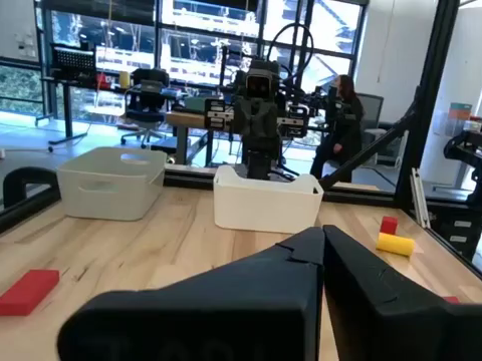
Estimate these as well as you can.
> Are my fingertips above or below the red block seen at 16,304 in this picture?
above
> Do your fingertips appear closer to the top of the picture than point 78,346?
yes
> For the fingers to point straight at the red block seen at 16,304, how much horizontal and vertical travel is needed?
left by 288 mm / down by 170 mm
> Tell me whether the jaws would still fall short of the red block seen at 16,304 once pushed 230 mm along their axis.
no
